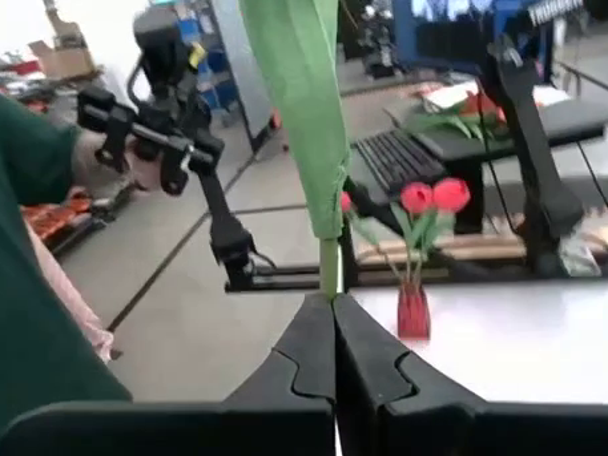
Operator: How wide is the red tulip at (450,190) where the fingers would close on it? (Unit: centimeters)
Robot: 4.1
Operator: What depth does the camera see the red tulip at (450,190) at? (Unit: centimeters)
Robot: 51.7
